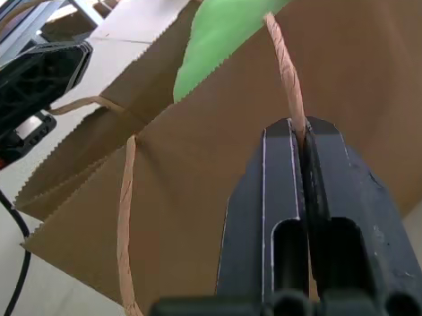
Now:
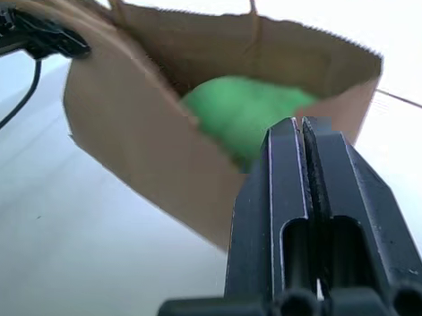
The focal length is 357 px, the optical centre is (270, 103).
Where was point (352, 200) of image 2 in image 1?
on the gripper
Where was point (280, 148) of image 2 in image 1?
on the gripper
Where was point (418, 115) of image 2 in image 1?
out of view
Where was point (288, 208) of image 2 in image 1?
on the gripper
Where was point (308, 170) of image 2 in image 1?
on the gripper
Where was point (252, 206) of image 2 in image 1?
on the gripper
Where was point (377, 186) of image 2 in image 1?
on the gripper
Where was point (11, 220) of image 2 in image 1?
out of view
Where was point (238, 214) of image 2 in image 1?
on the gripper
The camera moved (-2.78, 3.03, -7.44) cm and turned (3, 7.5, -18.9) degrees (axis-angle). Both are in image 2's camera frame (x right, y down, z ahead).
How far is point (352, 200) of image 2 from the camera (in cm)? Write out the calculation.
Match in image 1: it moves with the camera, so can't triangulate
Depth by eye ≈ 6.4 cm
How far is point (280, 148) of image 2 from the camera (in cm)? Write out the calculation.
Match in image 1: it moves with the camera, so can't triangulate
Depth by eye ≈ 7.7 cm
